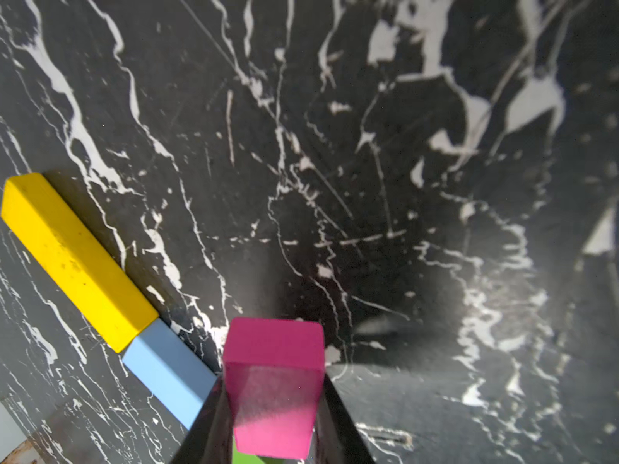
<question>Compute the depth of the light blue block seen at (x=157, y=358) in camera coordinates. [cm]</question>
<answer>12.2 centimetres</answer>
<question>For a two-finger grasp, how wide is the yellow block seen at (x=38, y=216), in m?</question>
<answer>0.030 metres</answer>
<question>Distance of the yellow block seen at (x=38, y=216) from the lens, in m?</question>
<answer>0.117 metres</answer>
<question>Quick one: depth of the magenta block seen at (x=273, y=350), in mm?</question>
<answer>73 millimetres</answer>
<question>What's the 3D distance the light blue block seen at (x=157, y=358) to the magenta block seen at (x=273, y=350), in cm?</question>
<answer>7.7 centimetres</answer>
